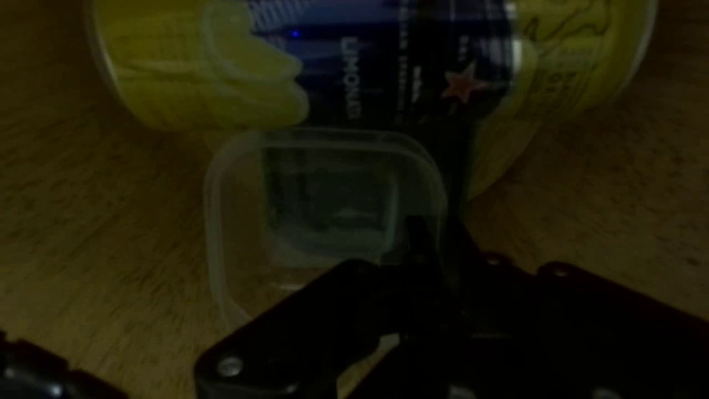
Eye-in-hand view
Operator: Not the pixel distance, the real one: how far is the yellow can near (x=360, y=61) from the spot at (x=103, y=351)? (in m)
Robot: 0.131 m
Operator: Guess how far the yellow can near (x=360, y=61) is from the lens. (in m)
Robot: 0.105 m
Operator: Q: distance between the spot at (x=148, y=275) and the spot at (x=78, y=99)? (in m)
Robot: 0.068 m
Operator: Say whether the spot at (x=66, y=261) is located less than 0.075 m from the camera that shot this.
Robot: nope
